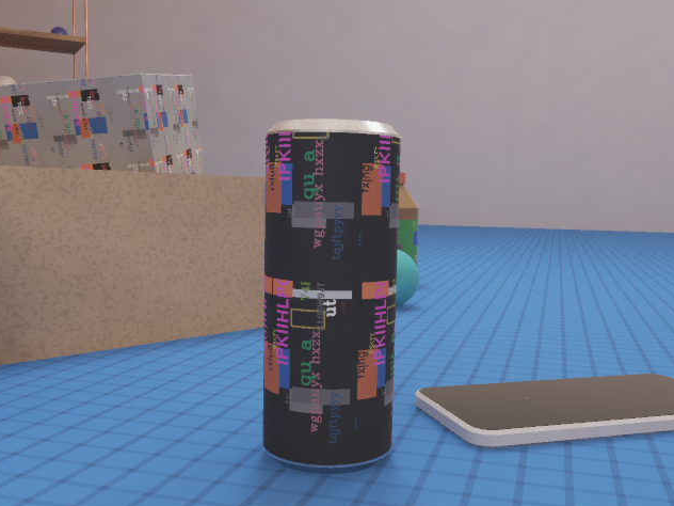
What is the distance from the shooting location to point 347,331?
271mm

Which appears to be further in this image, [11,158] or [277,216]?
[11,158]

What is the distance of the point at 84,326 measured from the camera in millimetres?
482

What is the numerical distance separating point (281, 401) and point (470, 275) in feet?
2.524

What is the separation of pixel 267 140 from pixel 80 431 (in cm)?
15.5

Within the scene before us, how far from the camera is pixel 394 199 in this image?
0.922 ft

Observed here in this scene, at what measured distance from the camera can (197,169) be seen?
65.3cm

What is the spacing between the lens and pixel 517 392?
372 mm

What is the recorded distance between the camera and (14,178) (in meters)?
0.445

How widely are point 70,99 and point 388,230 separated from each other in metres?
0.354

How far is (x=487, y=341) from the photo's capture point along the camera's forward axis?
549 millimetres

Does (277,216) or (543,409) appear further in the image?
(543,409)

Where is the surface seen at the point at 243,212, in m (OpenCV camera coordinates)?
(-0.072, -0.031, 0.569)

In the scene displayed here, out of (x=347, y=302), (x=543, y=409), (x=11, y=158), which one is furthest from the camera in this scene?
(x=11, y=158)

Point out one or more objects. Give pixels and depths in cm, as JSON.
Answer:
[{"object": "box", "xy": [93, 124], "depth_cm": 54.3}, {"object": "phone", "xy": [578, 409], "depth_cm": 34.3}, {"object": "can", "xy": [330, 293], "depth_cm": 26.9}]

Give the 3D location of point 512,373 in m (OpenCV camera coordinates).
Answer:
(0.109, 0.074, 0.448)

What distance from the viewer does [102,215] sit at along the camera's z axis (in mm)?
487

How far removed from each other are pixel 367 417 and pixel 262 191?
0.331 meters
